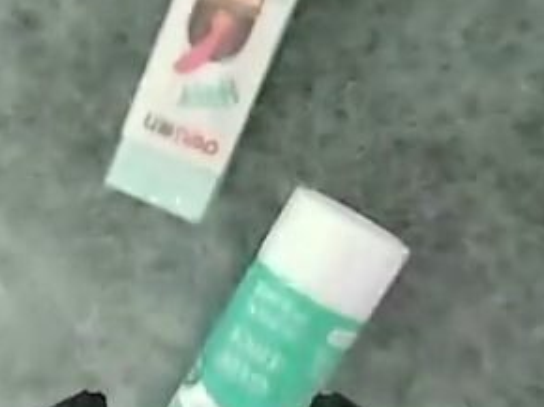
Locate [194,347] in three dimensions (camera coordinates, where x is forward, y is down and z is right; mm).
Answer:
(145, 25, -13)

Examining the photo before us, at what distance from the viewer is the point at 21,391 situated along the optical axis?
5.79 inches

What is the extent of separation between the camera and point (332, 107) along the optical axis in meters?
0.137

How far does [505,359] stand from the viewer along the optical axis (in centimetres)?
14.3

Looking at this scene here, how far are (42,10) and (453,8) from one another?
2.48 inches

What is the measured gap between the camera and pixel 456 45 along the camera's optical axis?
135 millimetres

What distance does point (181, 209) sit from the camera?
5.25 inches

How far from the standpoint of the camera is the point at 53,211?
0.141m

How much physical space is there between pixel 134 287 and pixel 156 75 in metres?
0.037

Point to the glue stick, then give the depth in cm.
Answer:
(257,377), 12.8 cm

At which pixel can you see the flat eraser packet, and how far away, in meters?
(235,14), 0.127 meters

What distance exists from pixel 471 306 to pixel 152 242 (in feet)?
0.173

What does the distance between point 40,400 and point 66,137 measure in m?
0.048

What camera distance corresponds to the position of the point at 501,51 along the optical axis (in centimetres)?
13.6

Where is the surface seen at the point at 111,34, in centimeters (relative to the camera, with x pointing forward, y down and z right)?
(13.6, -2.7, -2.6)

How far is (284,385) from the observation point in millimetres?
128
